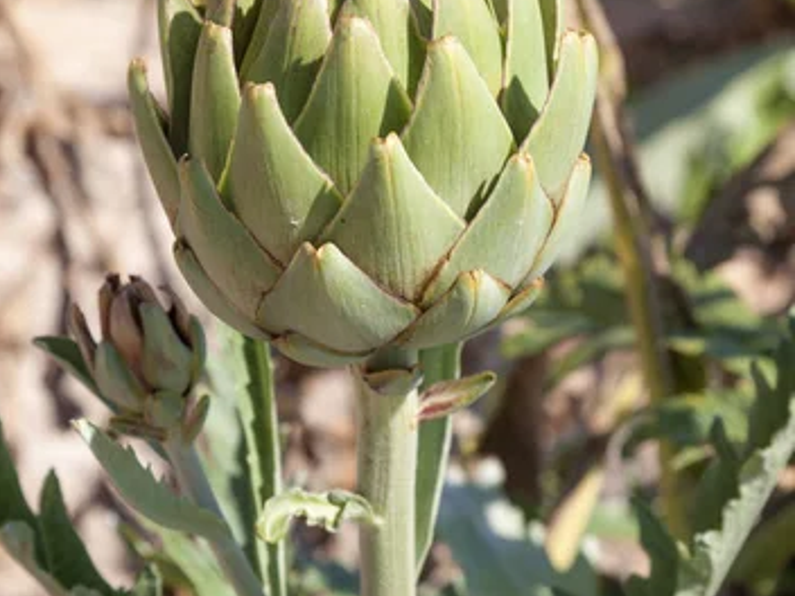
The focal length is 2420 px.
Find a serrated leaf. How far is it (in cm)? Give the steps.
Position in the image: (147, 488)
Edge pixels: (77, 427), (217, 538)
Size in pixels = √((217 − 77)² + (538 − 427)²) = 179 px
Physical size ≈ 3.7 cm
Depth = focal length × physical size ÷ size in pixels = 2420 × 3.7 ÷ 179 = 50.0 cm
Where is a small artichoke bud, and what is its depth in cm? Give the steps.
Position in the image: (145, 360)
Edge pixels: (107, 278), (186, 439)
Size in pixels = √((186 − 107)² + (439 − 278)²) = 179 px
Physical size ≈ 3.9 cm
Depth = focal length × physical size ÷ size in pixels = 2420 × 3.9 ÷ 179 = 52.7 cm
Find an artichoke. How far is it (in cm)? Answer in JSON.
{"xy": [371, 129], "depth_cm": 46.6}
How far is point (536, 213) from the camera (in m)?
0.477
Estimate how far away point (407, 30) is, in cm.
46.9
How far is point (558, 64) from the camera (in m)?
0.481
